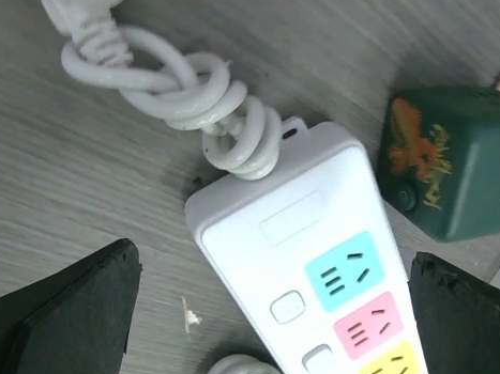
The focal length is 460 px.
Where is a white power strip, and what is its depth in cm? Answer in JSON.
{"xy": [292, 231], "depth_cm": 19.4}
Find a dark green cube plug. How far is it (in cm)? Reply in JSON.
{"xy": [472, 150], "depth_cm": 17.8}
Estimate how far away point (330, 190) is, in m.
0.192
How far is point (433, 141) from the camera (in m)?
0.192
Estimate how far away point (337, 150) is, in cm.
18.5
